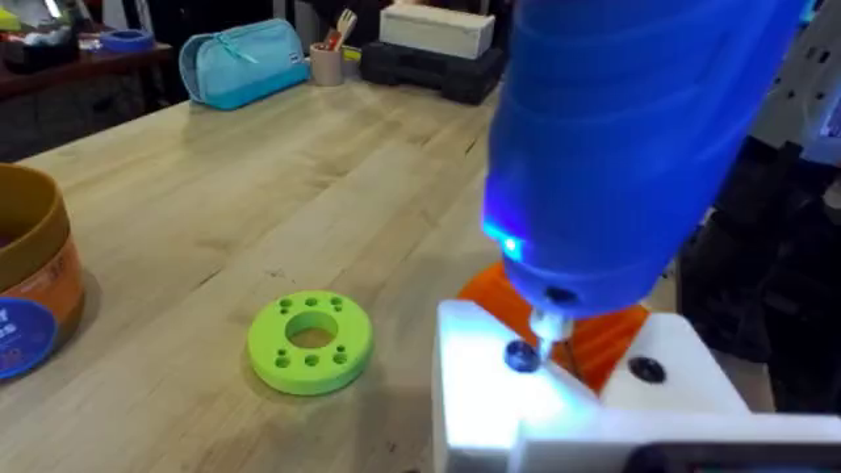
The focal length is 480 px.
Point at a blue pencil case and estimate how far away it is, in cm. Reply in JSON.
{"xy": [243, 59], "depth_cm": 70.5}
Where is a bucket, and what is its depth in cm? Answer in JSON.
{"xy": [26, 296], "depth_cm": 30.4}
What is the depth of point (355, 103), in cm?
78.9
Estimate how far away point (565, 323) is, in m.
0.12
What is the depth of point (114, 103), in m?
2.53
